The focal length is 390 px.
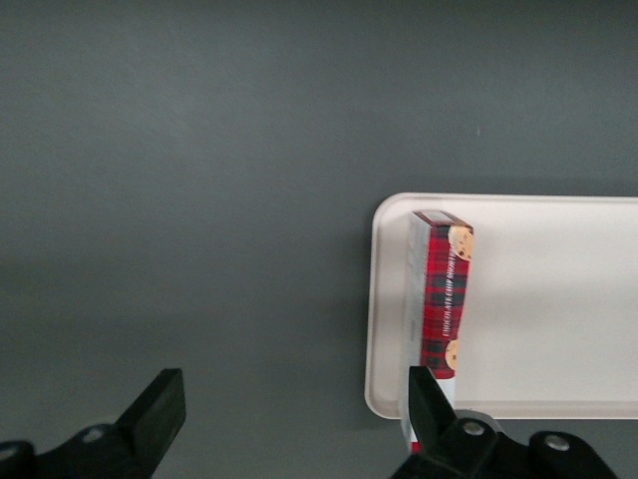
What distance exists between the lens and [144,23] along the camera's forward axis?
35.8 cm

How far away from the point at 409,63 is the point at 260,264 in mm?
247

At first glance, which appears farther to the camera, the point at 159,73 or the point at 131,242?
the point at 131,242

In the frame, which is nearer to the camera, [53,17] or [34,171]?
[53,17]

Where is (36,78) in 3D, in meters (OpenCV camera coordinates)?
(-0.272, -0.158, 0.367)

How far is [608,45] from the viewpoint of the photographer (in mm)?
365

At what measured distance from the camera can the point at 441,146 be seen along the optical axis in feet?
1.259

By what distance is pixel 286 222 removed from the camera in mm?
398

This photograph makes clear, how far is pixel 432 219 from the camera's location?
1.109 ft

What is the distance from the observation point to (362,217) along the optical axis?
1.305ft

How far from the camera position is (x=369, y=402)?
1.406 feet

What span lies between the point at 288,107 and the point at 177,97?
10.7cm

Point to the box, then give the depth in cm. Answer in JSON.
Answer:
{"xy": [441, 299], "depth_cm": 30.9}

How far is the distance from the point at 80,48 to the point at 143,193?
14.3 cm

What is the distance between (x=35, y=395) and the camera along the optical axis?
0.436m

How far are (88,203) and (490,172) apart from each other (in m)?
0.410

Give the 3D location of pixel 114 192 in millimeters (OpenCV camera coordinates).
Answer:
(-211, -53, 390)
